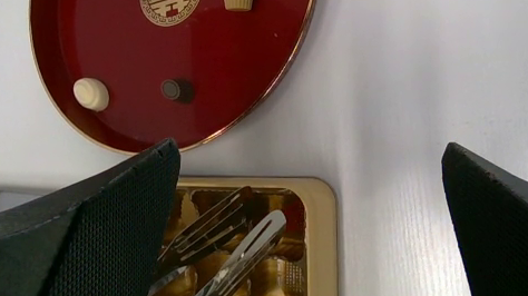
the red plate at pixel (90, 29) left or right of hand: Left
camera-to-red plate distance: 42 cm
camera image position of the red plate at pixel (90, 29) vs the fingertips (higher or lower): Higher
